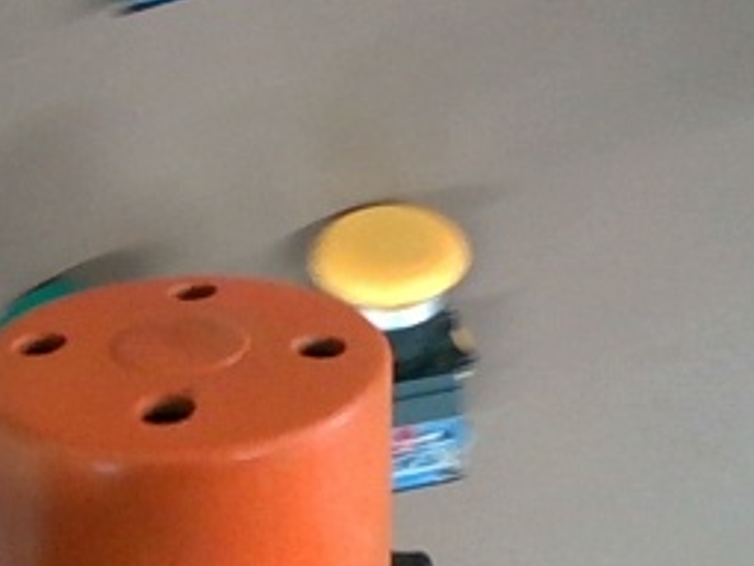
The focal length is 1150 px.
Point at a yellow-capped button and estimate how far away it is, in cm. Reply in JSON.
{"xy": [396, 254], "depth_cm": 29.0}
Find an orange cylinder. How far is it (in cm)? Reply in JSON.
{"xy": [187, 434], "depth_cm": 10.4}
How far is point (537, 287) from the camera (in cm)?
33.3
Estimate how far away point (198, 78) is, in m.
0.284
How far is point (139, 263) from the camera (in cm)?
30.6
